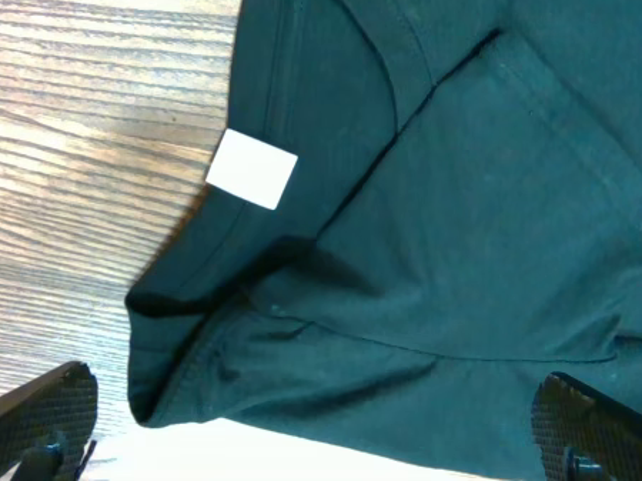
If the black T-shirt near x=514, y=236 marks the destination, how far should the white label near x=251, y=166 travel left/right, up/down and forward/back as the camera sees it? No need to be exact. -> right: 5 inches, down: 1 inch, forward: 1 inch
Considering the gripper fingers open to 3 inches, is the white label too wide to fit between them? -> no
